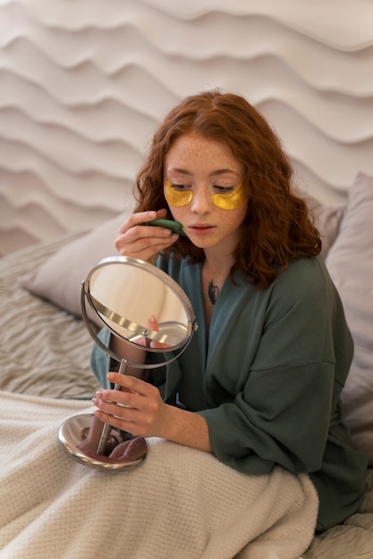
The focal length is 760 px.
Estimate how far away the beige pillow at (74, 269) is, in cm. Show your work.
Edge pixels: (129, 213), (70, 313)
True span ≈ 31.0 cm
Span in pixels = sqrt((129 - 70)^2 + (313 - 213)^2) = 116 px
Distance from the camera = focal length * true span / span in pixels = 760 * 31.0 / 116 = 203.1 cm
